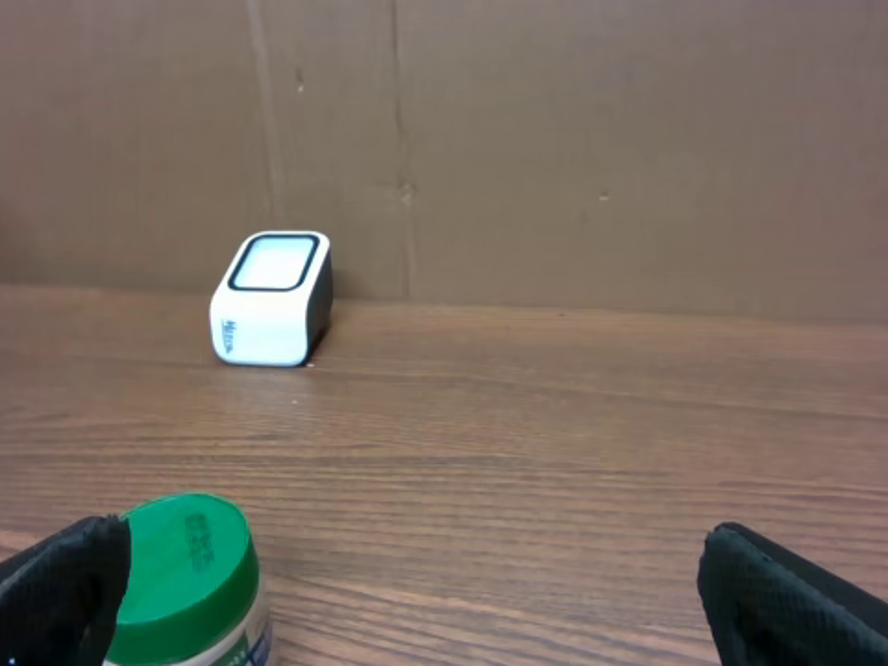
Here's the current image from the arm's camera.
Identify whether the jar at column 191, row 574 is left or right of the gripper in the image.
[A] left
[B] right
A
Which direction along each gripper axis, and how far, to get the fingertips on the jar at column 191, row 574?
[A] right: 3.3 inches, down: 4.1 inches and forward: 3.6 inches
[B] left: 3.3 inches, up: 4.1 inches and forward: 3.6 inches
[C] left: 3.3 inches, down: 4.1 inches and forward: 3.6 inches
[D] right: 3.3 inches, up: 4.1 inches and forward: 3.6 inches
C
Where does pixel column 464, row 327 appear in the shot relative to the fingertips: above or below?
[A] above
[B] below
A
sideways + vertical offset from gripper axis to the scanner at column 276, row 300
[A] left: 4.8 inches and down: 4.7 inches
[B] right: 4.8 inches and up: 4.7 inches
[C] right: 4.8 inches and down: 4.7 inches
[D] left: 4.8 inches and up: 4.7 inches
A
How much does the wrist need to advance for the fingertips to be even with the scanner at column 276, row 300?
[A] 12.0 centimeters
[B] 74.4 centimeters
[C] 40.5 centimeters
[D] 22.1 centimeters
C
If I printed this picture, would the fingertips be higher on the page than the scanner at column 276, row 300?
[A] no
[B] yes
A
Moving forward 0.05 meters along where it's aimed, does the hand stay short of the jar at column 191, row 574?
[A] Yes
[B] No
A
